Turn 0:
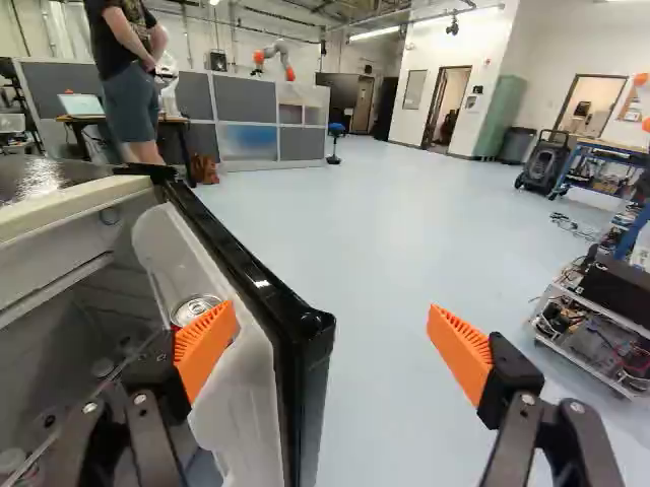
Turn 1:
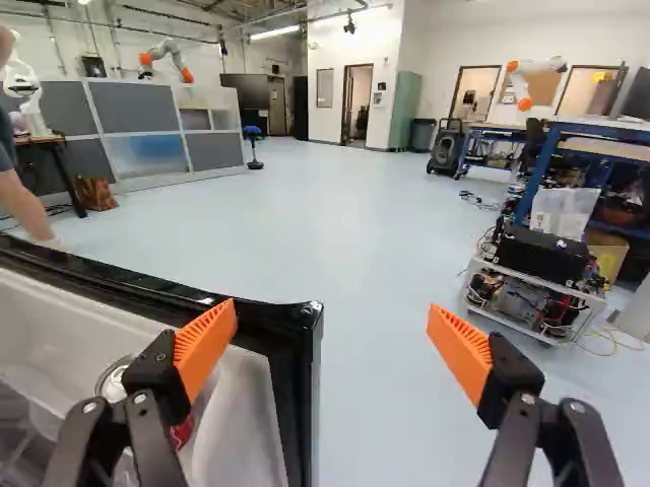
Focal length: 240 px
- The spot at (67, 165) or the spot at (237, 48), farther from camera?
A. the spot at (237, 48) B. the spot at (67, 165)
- A
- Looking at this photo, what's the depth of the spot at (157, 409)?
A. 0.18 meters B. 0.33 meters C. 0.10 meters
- C
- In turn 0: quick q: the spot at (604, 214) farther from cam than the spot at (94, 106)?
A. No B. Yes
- B
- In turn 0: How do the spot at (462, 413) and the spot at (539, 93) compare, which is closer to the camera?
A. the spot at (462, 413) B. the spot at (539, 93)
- A
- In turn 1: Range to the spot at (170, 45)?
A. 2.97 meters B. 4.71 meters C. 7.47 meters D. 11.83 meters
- A
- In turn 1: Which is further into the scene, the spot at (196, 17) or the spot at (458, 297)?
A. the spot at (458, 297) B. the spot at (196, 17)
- B
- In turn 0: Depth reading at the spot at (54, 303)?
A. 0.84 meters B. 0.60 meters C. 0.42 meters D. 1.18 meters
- B
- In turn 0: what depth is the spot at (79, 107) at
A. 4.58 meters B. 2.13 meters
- B
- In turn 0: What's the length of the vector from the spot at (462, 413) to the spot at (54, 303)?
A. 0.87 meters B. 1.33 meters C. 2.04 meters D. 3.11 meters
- B
